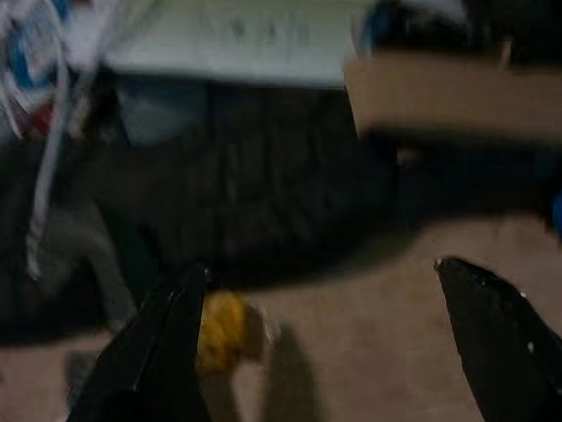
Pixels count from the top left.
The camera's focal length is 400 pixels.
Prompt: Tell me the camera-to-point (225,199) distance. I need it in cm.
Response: approx. 16.1 cm

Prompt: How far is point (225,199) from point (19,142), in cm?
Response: approx. 12.8 cm

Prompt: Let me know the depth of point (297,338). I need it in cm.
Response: approx. 13.5 cm

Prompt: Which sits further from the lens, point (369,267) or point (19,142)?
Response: point (19,142)

